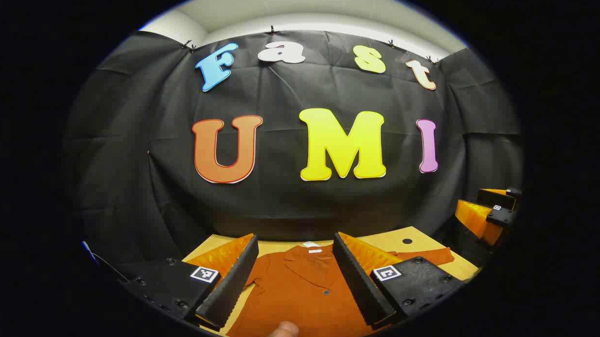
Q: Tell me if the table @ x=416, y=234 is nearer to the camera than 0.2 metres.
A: No.
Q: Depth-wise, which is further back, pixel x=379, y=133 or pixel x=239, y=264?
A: Pixel x=379, y=133.
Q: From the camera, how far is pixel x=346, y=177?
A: Approx. 0.559 metres.
